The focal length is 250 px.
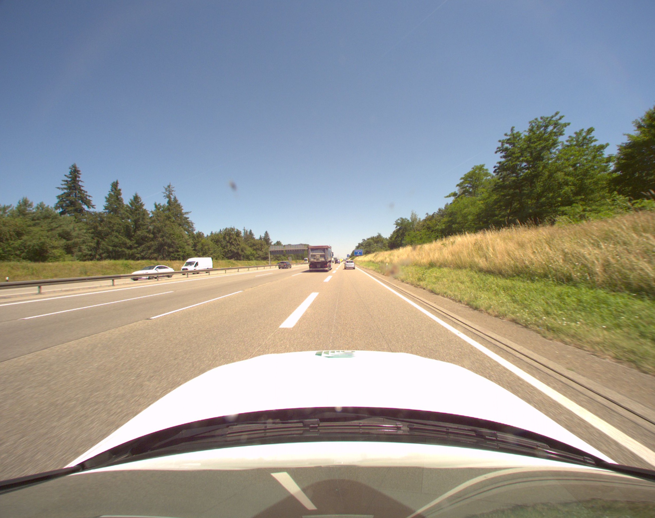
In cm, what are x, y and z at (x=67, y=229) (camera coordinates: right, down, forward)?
(-5407, -569, 5004)

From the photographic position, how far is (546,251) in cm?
756

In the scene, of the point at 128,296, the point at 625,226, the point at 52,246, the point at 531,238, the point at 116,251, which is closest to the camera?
the point at 625,226

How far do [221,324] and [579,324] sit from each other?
24.2ft

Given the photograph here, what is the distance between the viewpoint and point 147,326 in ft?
19.1

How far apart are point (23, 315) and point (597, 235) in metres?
17.0

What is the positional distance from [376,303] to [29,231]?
64500 millimetres

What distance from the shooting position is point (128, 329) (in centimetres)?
560

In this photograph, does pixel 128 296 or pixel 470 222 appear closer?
pixel 128 296

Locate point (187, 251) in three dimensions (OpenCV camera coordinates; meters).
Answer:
(-45.09, -1.78, 76.50)

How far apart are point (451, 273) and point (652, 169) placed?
1900 centimetres

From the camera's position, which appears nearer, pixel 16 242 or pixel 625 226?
pixel 625 226

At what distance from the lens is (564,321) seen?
4833 millimetres

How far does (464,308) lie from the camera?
23.5 feet

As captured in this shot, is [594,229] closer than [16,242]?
Yes

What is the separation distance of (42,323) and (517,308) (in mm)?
12082

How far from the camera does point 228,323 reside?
19.6 ft

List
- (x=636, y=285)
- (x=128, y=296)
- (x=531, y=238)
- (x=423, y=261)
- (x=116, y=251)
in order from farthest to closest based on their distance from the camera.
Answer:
(x=116, y=251), (x=423, y=261), (x=128, y=296), (x=531, y=238), (x=636, y=285)

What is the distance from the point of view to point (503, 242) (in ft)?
33.8

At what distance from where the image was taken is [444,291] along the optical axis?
951 cm

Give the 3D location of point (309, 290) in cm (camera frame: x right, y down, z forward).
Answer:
(-109, 163, 1211)

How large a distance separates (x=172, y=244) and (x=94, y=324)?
259 ft

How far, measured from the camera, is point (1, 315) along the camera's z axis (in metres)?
7.53
